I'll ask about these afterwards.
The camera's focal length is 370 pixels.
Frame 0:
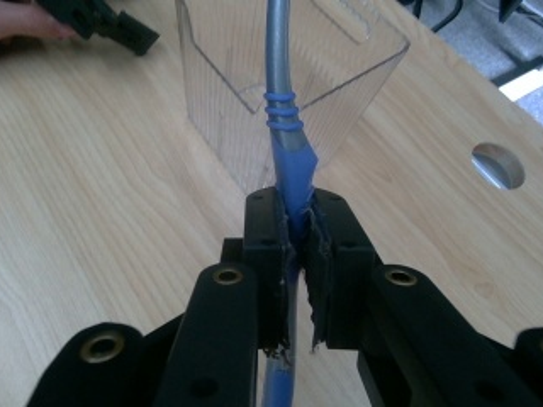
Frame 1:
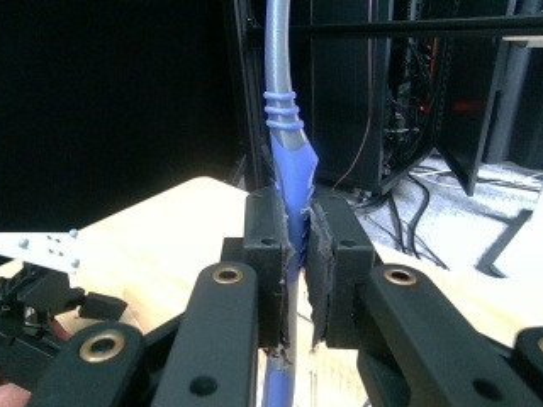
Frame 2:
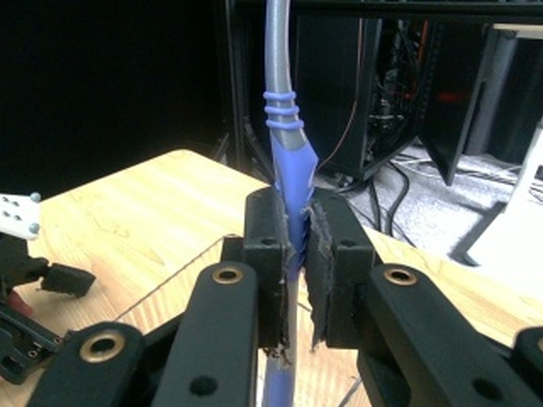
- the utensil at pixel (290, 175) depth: 3.8 inches
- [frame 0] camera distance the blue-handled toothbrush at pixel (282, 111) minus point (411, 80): -10.9 inches
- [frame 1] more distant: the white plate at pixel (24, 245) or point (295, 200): The white plate at pixel (24, 245)
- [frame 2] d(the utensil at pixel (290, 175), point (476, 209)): 67.6 inches
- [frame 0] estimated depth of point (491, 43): 59.6 inches
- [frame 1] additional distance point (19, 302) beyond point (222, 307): 7.5 inches
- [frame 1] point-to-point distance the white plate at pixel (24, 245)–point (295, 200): 8.6 inches
